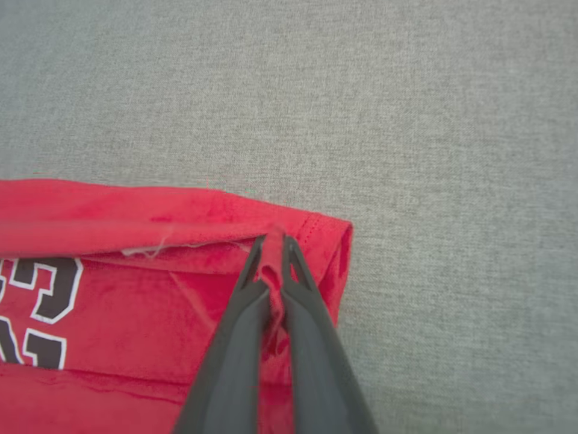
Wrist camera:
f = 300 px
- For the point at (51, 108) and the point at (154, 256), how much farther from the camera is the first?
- ~4.9 cm
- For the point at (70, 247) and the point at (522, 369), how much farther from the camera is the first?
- ~2.7 cm
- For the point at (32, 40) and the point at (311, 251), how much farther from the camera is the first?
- ~9.4 cm
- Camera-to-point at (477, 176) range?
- ~14.0 cm
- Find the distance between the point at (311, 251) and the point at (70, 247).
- ~12.7 cm
